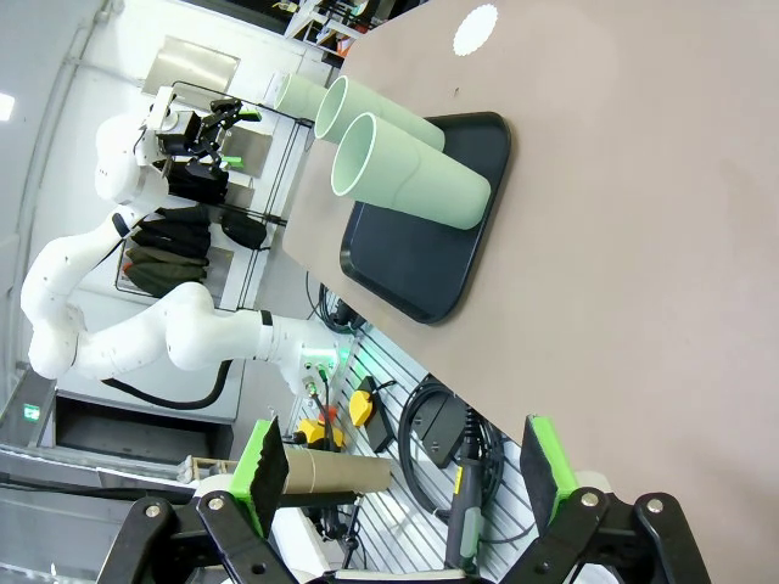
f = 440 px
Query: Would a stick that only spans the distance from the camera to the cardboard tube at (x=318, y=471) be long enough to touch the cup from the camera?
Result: yes
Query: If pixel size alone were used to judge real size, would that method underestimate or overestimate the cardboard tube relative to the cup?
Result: underestimate
